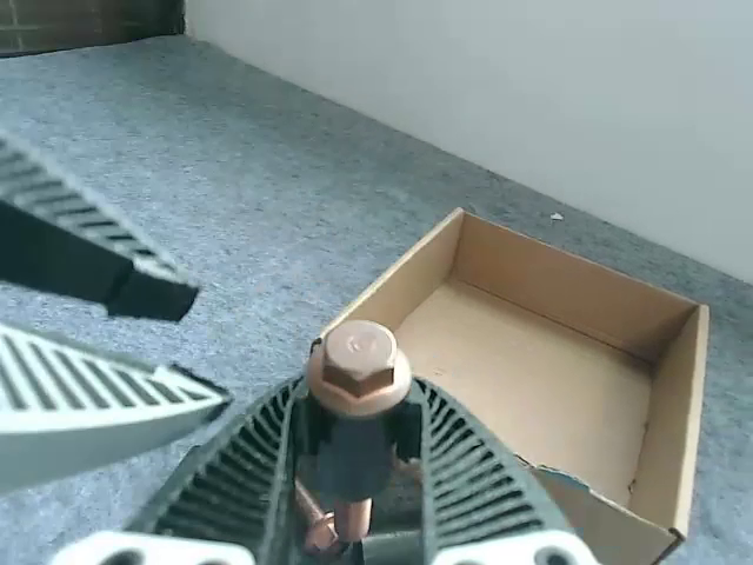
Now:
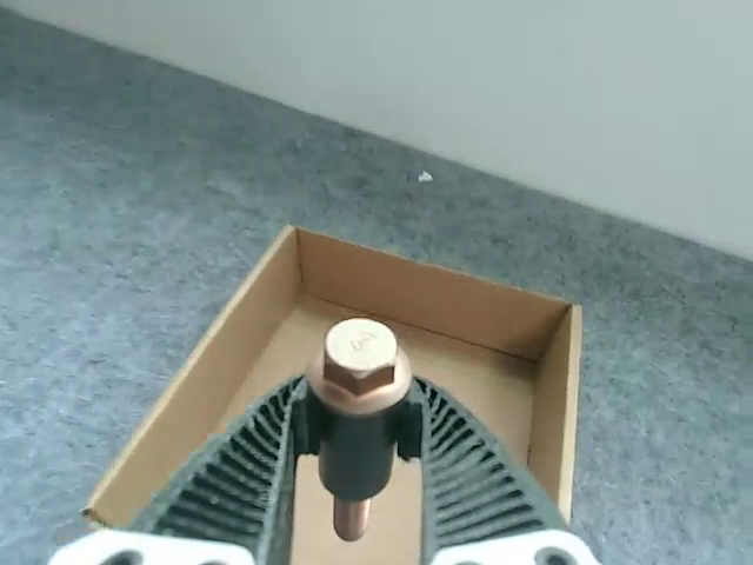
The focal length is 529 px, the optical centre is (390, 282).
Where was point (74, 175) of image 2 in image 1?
[274, 166]
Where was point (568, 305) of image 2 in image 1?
[696, 306]
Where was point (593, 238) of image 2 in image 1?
[709, 287]
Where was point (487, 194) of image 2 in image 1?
[611, 238]
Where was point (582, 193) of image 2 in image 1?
[701, 250]
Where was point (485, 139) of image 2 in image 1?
[615, 192]
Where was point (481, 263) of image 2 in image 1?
hidden
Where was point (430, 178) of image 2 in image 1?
[560, 218]
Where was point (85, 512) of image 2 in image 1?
[315, 342]
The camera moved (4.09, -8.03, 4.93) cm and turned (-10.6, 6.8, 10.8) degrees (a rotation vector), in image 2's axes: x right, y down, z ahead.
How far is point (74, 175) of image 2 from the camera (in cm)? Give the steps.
Match in image 1: (274, 166)
Lens distortion: small
With the camera's turn undone = (274, 166) rotated by (10.6, -6.8, -10.8) degrees = (166, 85)
Parallax in x = 166 − 74 = 92 px
Pixels from centre = 166 − 390 = -224 px
Depth = (focal length × move right − pixels from centre × move ahead) / parallax = (529 × 4.09 − (-224) × 4.93) / 92 = (2163.61 − (-1104.32)) / 92 = 3267.93 / 92 = 35.5 cm
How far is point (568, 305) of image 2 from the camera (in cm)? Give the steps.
Match in image 1: (696, 306)
Lens distortion: small
With the camera's turn undone = (696, 306) rotated by (10.6, -6.8, -10.8) degrees = (612, 160)
Parallax in y = 160 − 305 = -145 px
Pixels from centre = 160 − 282 = -122 px
Depth = (focal length × move down − pixels from centre × move ahead) / parallax = (529 × (-8.03) − (-122) × 4.93) / (-145) = (-4247.87 − (-601.46)) / (-145) = -3646.41 / (-145) = 25.1 cm
